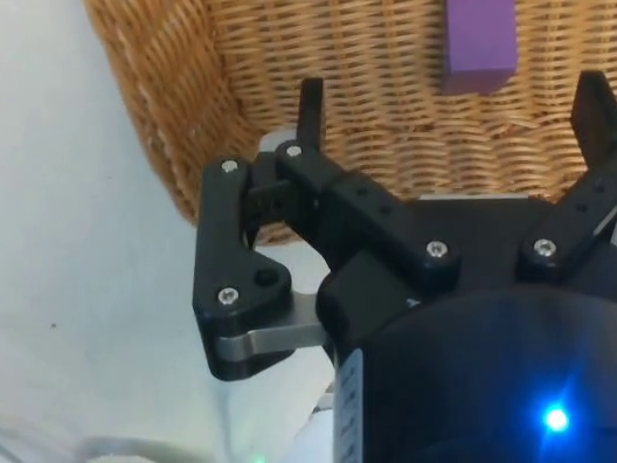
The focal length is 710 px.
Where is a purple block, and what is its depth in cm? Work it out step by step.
Pixel: (479, 4)
Opposite edges: (445, 35), (515, 35)
Size in the image = 515 - 445 = 70 px
True size: about 3.1 cm
Depth = focal length * true size / size in the image = 710 * 3.1 / 70 = 31.4 cm
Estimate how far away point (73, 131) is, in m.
0.403
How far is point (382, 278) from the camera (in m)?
0.138
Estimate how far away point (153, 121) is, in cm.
32.2
